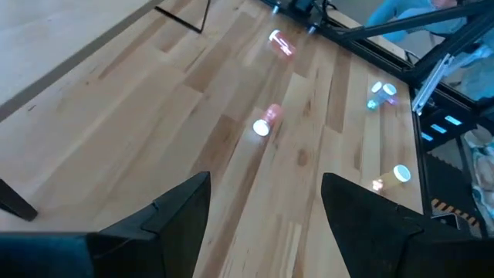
1. If a crop mistakenly cut the white cap @ (x=400, y=170) out of the photo, which half was removed, right or left?
right
2. If this photo were flipped vertically, top to bottom, would the pink bottle @ (x=263, y=124) be on the left or right side of the white cap @ (x=400, y=170)?
left
3. A horizontal line sweeps up the photo from the bottom edge. Which of the pink bottle @ (x=263, y=124) or the white cap @ (x=400, y=170) does it touch first?
the white cap
